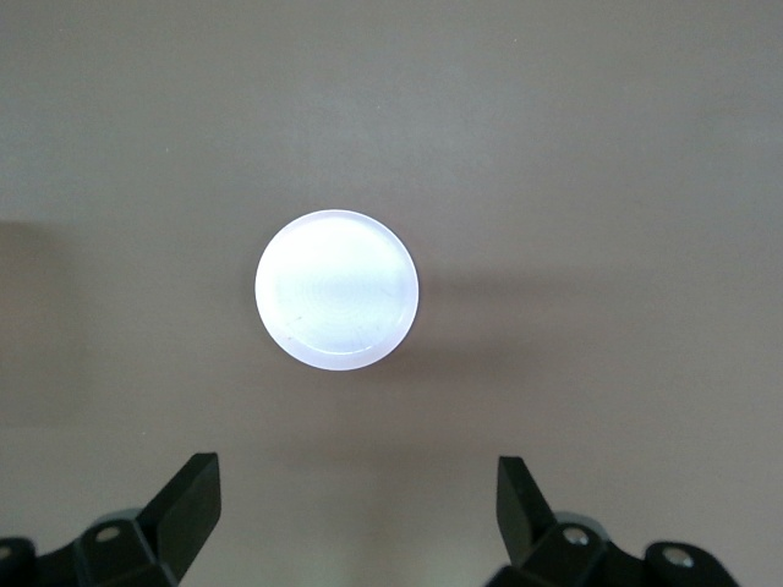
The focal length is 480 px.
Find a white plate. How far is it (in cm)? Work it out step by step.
Location: (335, 278)
Edge pixels: (256, 290), (417, 290)
Span in the image = 417 − 256 = 161 px
Actual span ≈ 18.5 cm
Distance = focal length × actual span / span in the image = 480 × 18.5 / 161 = 55.2 cm
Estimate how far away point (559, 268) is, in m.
0.54
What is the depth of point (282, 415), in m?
0.59
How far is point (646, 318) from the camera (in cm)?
55.2
